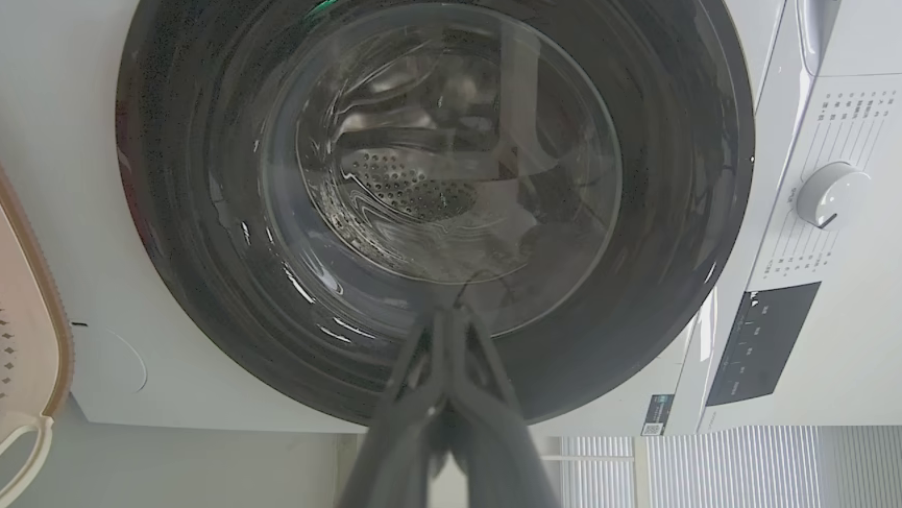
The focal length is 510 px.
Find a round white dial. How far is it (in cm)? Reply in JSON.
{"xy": [831, 194], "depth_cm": 42.6}
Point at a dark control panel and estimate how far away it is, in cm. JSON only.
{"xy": [760, 341], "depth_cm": 51.9}
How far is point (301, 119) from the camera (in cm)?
44.1
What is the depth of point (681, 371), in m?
0.540
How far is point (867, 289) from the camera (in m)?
0.494
